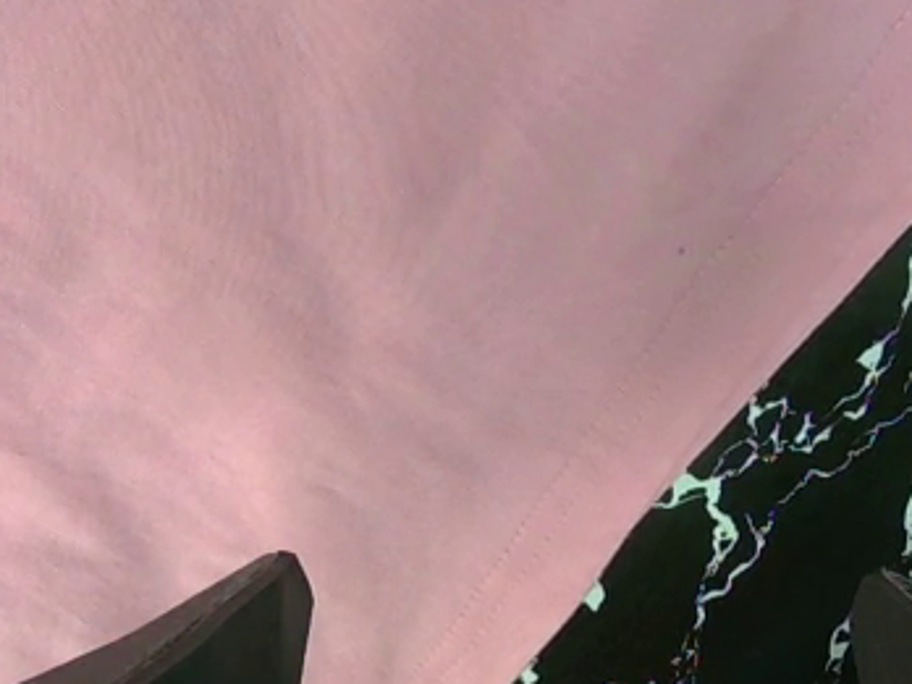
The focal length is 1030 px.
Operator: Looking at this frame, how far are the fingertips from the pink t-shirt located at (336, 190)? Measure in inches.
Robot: 3.0
